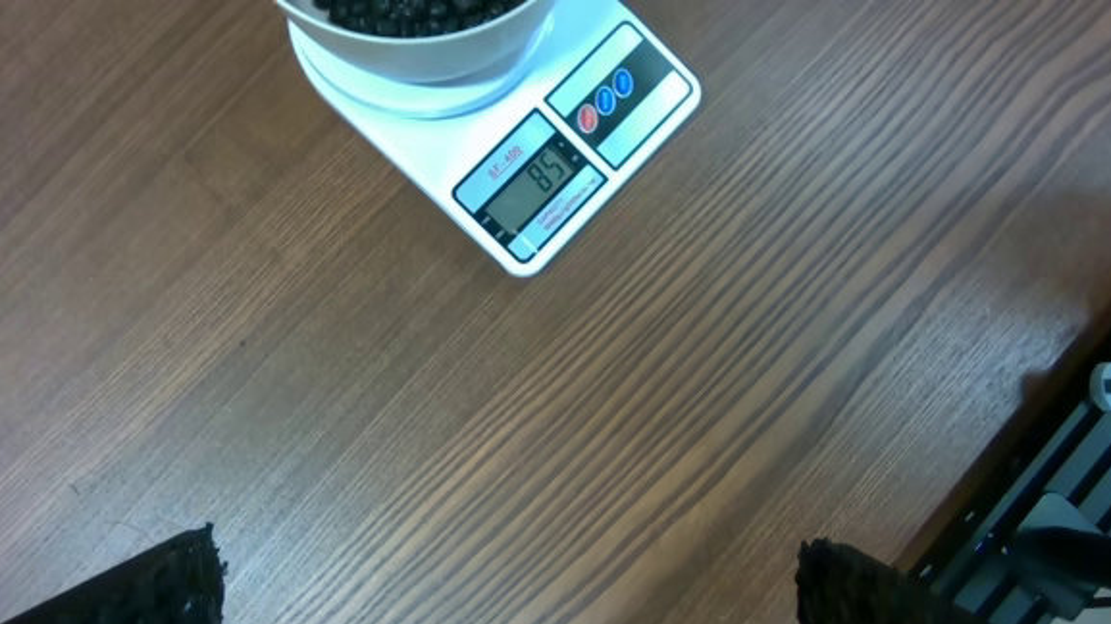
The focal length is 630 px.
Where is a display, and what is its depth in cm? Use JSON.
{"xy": [547, 172], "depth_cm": 33.3}
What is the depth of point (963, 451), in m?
0.347
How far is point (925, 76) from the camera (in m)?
0.370
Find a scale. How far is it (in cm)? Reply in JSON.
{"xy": [520, 141], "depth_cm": 33.2}
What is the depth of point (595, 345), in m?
0.344
